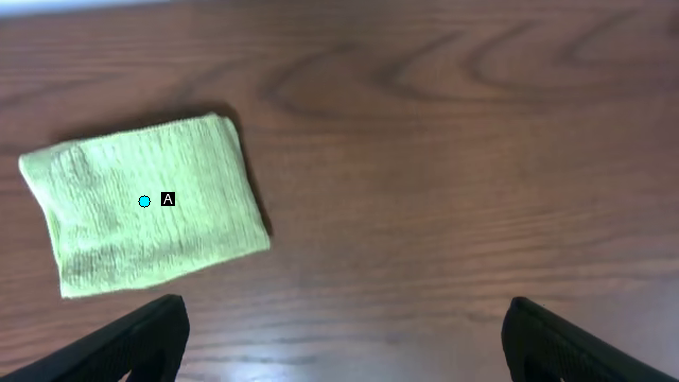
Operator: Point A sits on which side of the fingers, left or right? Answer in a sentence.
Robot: To reach point A, the hand has to go left.
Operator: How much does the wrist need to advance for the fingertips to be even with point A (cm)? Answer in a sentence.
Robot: The along-axis distance from the fingertips to point A works out to 17.2 cm.
